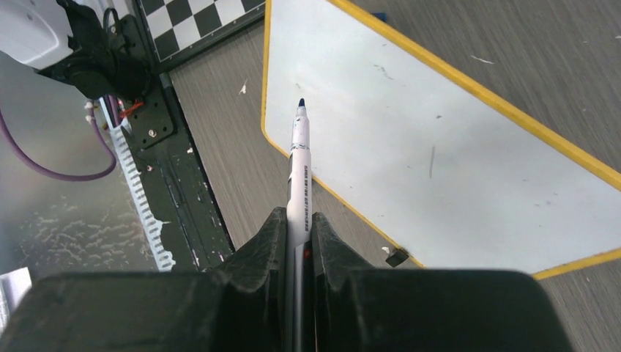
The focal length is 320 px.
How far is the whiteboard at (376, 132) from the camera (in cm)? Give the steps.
Real size ~ 28.6 cm
Edge pixels: (267, 61), (572, 261)
Size in the image = sqrt((572 - 267)**2 + (261 - 61)**2) = 365 px
Depth = focal length * real size / size in the image = 320 * 28.6 / 365 = 25.1 cm
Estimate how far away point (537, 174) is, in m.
0.192
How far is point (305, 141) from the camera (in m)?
0.142
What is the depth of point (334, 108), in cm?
27.6
